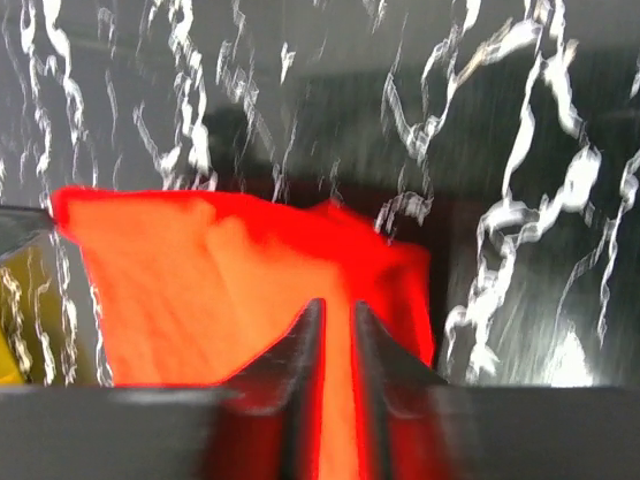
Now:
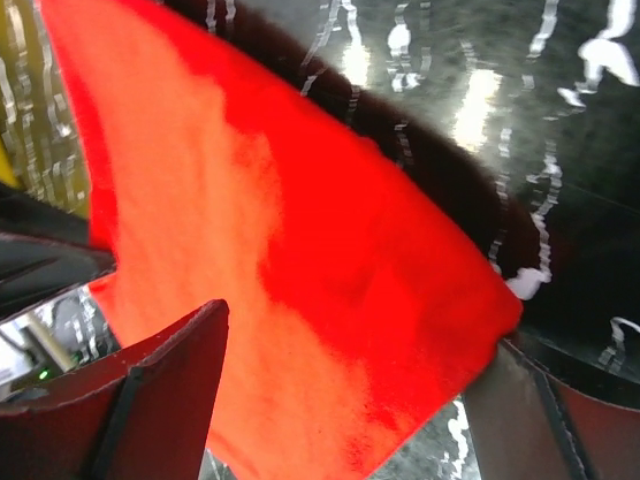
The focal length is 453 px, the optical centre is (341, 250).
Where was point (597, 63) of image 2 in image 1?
[477, 363]
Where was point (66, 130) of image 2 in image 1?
hidden
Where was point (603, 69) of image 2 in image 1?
[480, 366]
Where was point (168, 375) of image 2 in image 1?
on the gripper
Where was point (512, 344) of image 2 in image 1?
on the gripper
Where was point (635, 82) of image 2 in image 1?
[495, 372]
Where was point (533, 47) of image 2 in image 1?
[446, 355]
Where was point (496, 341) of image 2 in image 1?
on the gripper
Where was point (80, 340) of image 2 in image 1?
out of view
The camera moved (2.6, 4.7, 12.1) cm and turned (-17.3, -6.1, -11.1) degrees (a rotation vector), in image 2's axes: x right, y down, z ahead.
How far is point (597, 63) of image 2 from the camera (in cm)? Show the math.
In image 1: (477, 363)
Lens distortion: small
With the camera's turn undone = (477, 363) rotated by (17.3, 6.1, 11.1) degrees = (514, 255)
Shift in y = 255 − 63 = 192 px
Pixels from centre = 255 − 250 = 5 px
Depth = (focal length × move down − pixels from centre × move ahead) / shift = (453 × 4.7 − 5 × 12.1) / 192 = (2129.1 − 60.5) / 192 = 2068.6 / 192 = 10.8 cm
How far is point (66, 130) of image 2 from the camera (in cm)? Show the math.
In image 1: hidden, so can't triangulate
Depth by eye ≈ 31.7 cm
